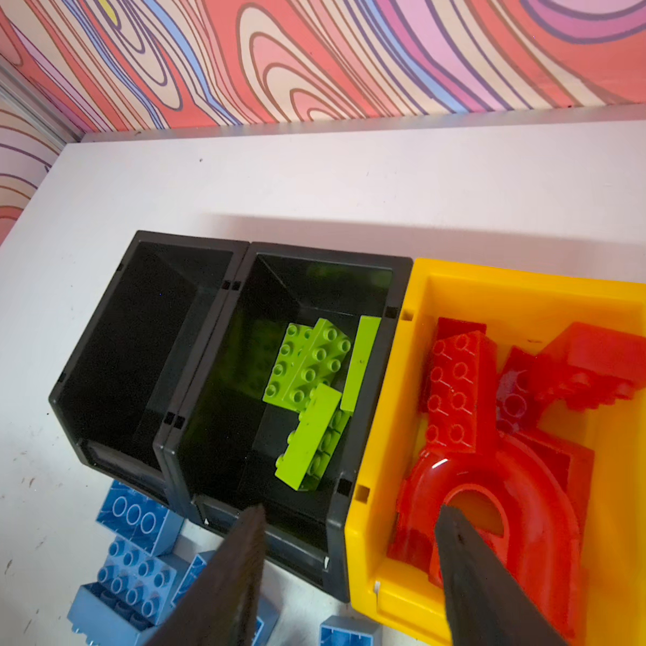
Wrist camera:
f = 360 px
To reach the green lego @ (x=367, y=321), the yellow bin @ (x=525, y=306) would have to move horizontally in the image, toward the left.
In this photo, the way the green lego @ (x=367, y=321) must go, left or right, to reach the blue brick @ (x=134, y=517) is left.
If the robot picked up the green lego @ (x=367, y=321), it would carry it to the black rectangular bin @ (x=220, y=442) by moving it to the left in the frame.
Along the image's vertical axis, the blue brick @ (x=134, y=517) is displaced from the yellow bin @ (x=525, y=306) in this direction: down.
the on-screen vertical direction for getting the black rectangular bin @ (x=220, y=442) to the green lego @ (x=367, y=321) is up
